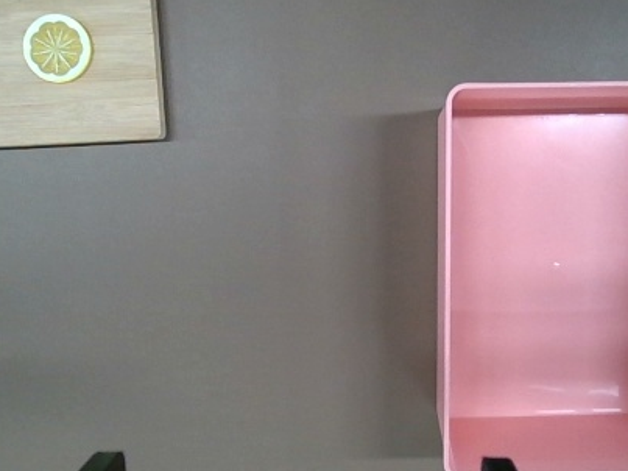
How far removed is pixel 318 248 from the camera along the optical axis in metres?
0.572

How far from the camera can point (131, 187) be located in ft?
1.879

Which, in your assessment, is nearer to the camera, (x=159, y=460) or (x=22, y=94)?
(x=22, y=94)

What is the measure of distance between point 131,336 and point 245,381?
118 mm

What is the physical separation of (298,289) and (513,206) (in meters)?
0.217

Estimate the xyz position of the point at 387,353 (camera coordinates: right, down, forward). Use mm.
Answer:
(72, 115, 581)

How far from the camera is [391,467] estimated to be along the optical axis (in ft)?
1.956

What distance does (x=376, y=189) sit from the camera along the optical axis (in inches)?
22.12

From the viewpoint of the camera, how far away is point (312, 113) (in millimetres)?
556

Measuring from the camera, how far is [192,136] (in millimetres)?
564

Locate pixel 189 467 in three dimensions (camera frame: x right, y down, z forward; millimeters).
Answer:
(-125, 233, 606)

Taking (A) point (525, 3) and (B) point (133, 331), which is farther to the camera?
(B) point (133, 331)

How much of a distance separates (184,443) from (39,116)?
33.9 cm

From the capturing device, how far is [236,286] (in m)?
0.580

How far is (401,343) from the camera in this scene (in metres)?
0.580

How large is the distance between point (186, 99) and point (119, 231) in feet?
0.457

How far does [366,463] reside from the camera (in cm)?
59.7

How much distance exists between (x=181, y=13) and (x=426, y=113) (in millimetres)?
237

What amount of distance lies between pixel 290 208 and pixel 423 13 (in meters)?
0.213

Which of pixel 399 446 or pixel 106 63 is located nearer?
pixel 106 63

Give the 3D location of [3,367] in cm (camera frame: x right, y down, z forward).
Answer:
(-30.3, 12.9, 60.2)
